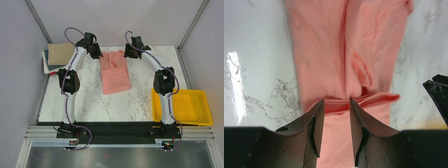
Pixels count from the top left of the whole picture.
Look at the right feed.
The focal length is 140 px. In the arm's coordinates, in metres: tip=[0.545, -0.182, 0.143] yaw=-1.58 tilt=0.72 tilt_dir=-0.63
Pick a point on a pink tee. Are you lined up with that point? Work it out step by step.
Pink tee: pixel (328, 52)
Where the gripper would land if lowered vertically: (308, 77)
Gap right in the image ≈ 0.040 m
Gap up in the image ≈ 0.042 m
Image right, in the arm's axes = (cos(yaw), sin(yaw)) = (cos(-1.58), sin(-1.58)) = (-0.009, -1.000)
Image up, in the arm's axes = (-sin(yaw), cos(yaw)) = (1.000, -0.009)
Move = gap right * image right + gap up * image up = 0.040 * (-0.009, -1.000) + 0.042 * (1.000, -0.009) = (0.042, -0.040) m
Goal = tip + move = (0.545, -0.182) + (0.042, -0.040) = (0.587, -0.222) m
Distance to move = sqrt(0.042^2 + (-0.040)^2) = 0.058 m
Lined up (within 0.02 m)? 0.058 >= 0.02, so no
